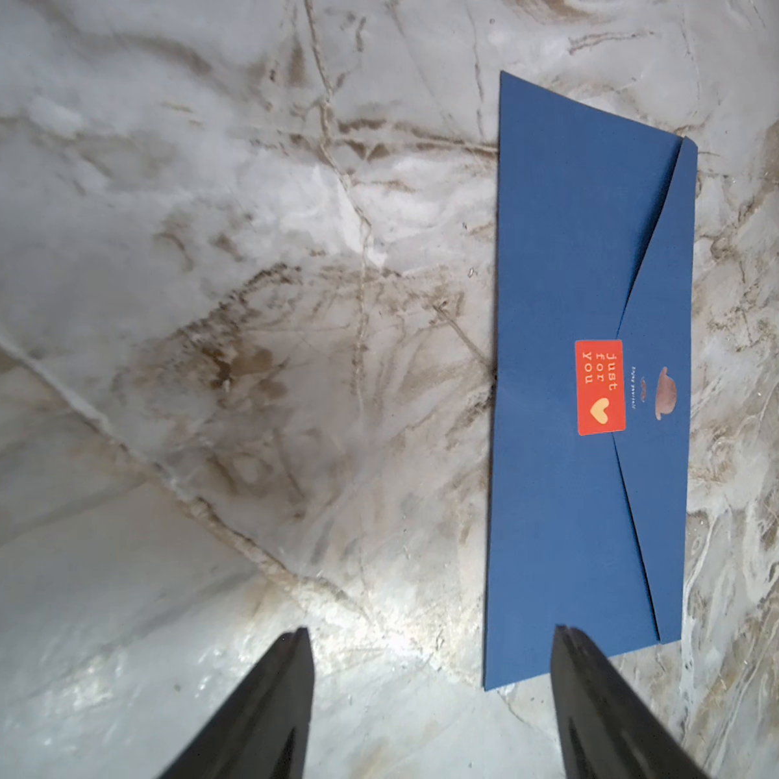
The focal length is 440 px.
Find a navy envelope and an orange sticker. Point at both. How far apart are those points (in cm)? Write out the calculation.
Navy envelope: pixel (594, 176), depth: about 18.5 cm
Orange sticker: pixel (598, 355), depth: about 18.6 cm
Offset across the image: about 7.1 cm
Depth offset = 18.6 - 18.5 = 0.1 cm
Total distance = sqrt(offset across the image^2 + depth offset^2) = sqrt(7.1^2 + 0.1^2) = 7.1 cm
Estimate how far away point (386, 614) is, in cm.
14.9
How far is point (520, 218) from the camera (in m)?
0.17
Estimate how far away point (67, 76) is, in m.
0.11
